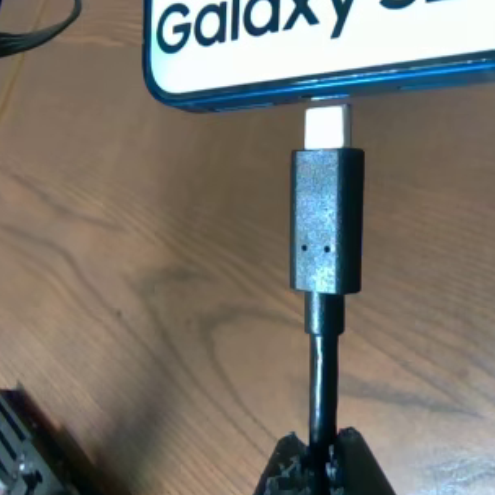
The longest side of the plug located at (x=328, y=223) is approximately 1.2 in.
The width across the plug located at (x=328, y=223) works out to 0.5 in.
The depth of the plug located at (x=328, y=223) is 3.5 in.
